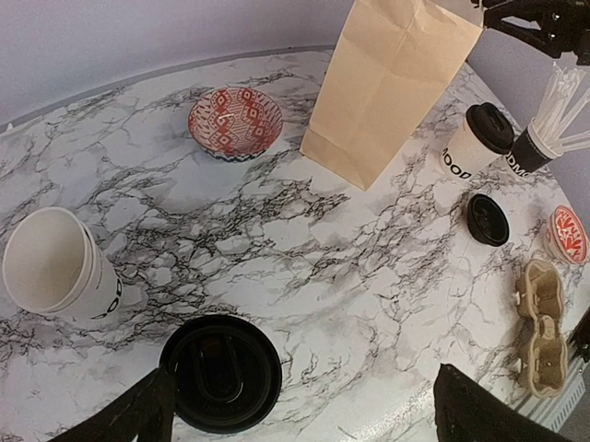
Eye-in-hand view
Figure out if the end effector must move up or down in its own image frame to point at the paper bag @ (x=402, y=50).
Move up in the image.
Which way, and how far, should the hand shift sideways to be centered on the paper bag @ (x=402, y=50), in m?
Close to 0.087 m to the right.
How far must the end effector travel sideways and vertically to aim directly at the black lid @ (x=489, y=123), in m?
It needs 0.263 m to the right and 0.067 m up.
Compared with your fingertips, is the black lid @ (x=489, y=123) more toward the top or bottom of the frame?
The black lid @ (x=489, y=123) is closer to the top edge than the fingertips.
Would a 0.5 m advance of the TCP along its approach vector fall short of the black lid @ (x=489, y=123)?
no
